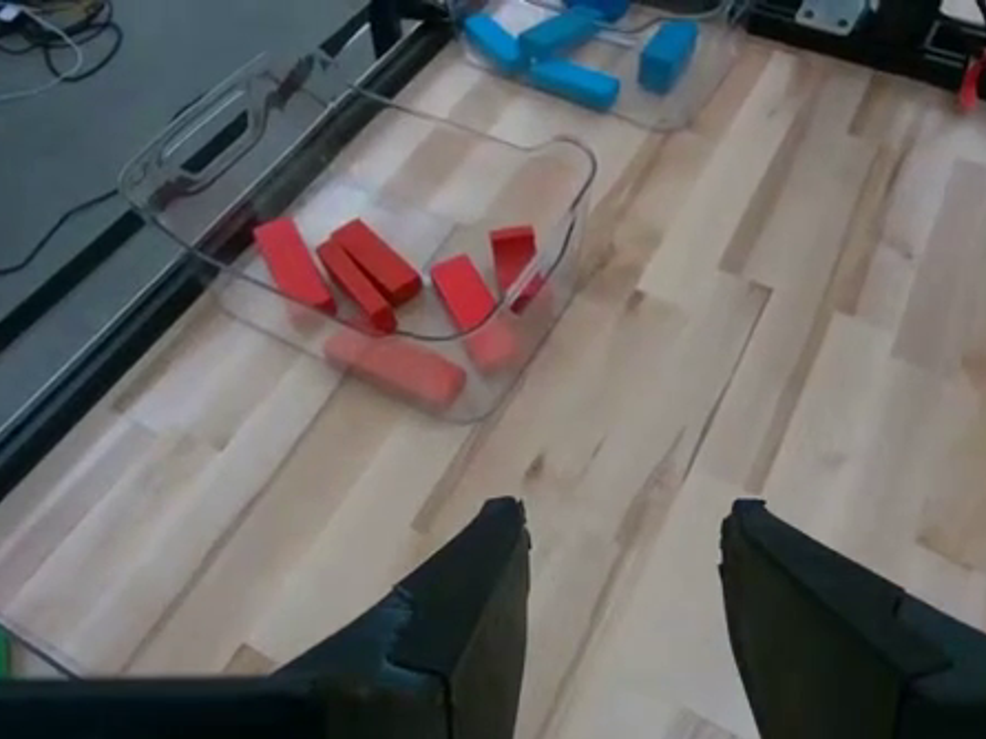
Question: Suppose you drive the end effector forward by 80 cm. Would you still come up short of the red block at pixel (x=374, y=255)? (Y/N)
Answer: N

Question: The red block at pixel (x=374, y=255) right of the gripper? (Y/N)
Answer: N

